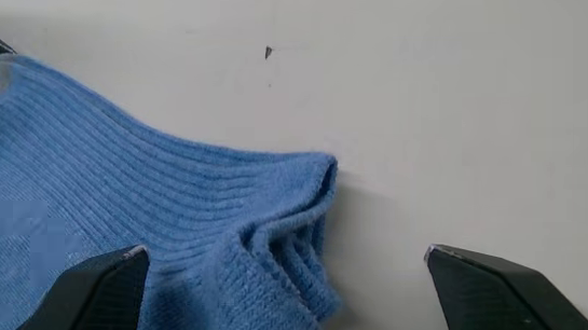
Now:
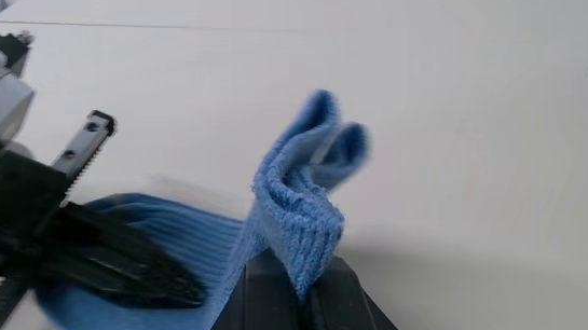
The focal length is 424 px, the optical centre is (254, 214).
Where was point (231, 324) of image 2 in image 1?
on the gripper
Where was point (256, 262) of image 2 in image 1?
on the gripper
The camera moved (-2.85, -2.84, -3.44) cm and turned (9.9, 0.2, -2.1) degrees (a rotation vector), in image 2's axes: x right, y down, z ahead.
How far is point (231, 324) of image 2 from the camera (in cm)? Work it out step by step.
Match in image 1: it moves with the camera, so can't triangulate
Estimated depth ≈ 6.5 cm
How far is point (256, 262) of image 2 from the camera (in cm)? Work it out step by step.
Match in image 1: it moves with the camera, so can't triangulate
Estimated depth ≈ 7.4 cm
